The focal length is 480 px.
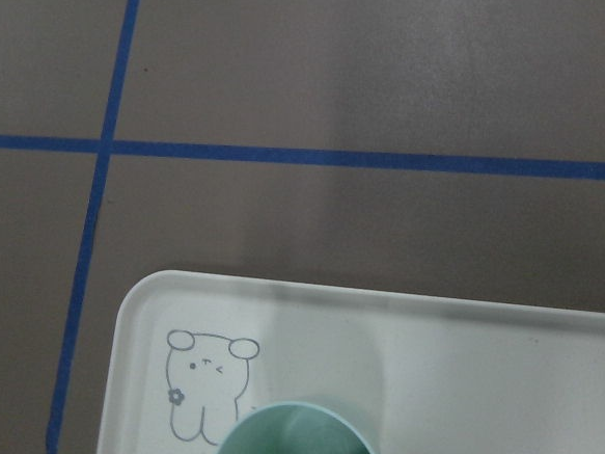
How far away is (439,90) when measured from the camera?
11.56 inches

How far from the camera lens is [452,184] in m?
0.282

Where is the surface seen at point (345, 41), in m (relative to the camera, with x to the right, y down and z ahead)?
(0.028, -0.121, 0.312)

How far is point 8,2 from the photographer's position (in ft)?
1.240

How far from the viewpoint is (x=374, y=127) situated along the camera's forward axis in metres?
0.298

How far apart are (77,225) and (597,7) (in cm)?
35.8

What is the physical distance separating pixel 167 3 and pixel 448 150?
22.6 centimetres

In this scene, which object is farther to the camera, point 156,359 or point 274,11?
point 274,11

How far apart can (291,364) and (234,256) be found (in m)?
0.075

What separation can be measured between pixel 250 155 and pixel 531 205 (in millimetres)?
173

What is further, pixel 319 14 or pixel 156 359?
pixel 319 14

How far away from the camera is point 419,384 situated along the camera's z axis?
10.40 inches

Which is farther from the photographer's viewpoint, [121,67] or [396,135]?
[121,67]

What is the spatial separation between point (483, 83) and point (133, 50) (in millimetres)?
241

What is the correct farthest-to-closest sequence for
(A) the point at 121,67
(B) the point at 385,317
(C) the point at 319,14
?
1. (A) the point at 121,67
2. (C) the point at 319,14
3. (B) the point at 385,317

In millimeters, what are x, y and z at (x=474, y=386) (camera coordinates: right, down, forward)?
(93, 87, 258)

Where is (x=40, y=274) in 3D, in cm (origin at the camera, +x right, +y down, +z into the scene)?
(-17.9, 3.3, 33.0)

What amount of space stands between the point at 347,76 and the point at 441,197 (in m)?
0.099

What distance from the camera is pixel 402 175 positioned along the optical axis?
0.290 metres

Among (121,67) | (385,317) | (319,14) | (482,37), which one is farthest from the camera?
(121,67)

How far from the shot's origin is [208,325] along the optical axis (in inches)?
11.59

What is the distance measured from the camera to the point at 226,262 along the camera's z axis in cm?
30.3

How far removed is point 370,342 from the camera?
273mm
